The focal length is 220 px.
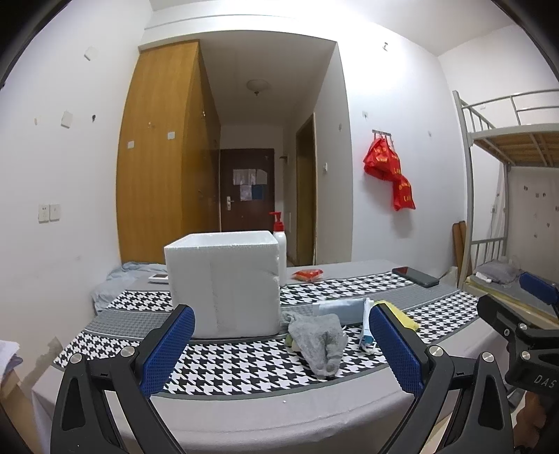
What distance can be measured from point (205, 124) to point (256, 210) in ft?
6.86

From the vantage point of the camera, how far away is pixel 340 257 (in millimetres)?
1793

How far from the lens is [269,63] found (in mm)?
1722

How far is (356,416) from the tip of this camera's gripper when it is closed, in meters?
0.18

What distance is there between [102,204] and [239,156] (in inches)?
118.85

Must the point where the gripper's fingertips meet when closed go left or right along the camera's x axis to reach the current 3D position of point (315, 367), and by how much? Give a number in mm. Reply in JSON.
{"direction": "right", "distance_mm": 44}

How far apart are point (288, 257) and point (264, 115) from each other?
8.333ft

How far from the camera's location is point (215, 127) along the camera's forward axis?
2.90 metres

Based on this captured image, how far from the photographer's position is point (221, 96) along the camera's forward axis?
96.45 inches

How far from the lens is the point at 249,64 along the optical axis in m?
1.72

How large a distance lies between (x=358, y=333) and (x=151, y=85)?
2.08m

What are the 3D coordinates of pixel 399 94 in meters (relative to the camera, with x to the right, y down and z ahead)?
(1.110, -1.402, 1.438)

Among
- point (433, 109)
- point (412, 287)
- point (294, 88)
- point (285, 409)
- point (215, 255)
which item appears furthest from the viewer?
point (294, 88)

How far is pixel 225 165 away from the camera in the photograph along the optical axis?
375.5cm

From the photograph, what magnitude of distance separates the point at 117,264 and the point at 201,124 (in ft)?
5.17

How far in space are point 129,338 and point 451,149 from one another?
280.0 centimetres

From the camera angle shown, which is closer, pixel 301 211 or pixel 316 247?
pixel 316 247

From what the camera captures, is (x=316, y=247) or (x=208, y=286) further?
(x=316, y=247)

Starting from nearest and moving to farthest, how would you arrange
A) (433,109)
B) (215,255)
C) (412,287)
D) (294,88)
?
(215,255), (412,287), (433,109), (294,88)

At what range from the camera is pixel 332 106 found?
1.67 m

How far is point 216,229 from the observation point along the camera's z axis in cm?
339.3

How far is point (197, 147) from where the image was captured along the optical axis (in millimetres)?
1832

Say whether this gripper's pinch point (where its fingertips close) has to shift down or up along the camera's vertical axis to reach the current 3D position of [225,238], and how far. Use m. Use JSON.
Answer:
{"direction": "up", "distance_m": 0.045}

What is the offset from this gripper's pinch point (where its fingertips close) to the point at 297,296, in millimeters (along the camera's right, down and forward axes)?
(39, 93, 374)

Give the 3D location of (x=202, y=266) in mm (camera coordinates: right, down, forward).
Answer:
(-116, 34, 301)

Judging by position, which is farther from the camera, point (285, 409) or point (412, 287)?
point (412, 287)

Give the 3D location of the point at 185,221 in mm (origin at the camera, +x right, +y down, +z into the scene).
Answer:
(-735, -163, 1529)
